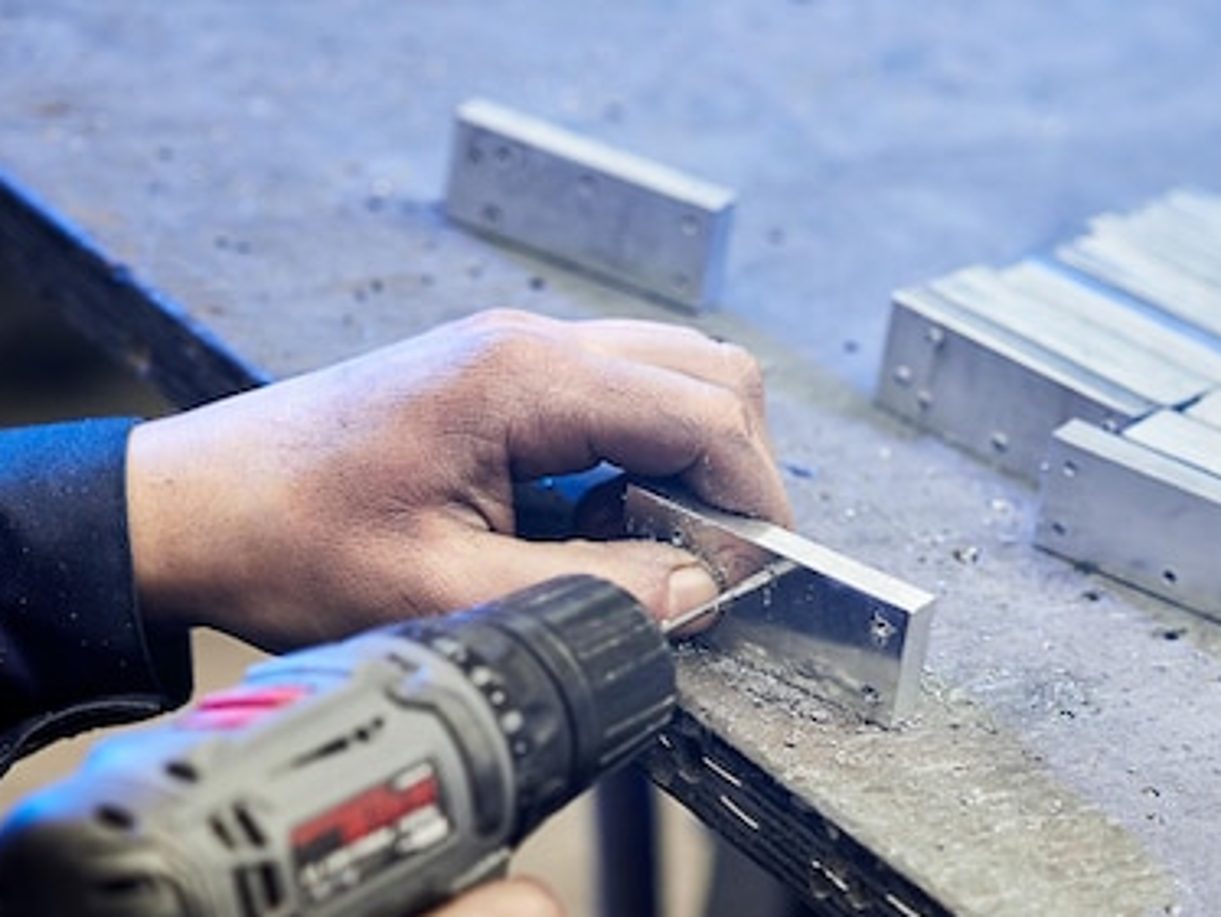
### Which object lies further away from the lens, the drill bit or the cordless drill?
the drill bit

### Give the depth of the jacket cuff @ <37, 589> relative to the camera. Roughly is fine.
about 39 inches

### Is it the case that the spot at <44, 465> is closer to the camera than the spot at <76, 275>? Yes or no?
yes

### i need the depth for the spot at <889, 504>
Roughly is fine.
about 43 inches

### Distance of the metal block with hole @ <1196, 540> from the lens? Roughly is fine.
about 41 inches

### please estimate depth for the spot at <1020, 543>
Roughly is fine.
about 42 inches

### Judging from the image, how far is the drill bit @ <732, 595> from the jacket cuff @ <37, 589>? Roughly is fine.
about 8 inches

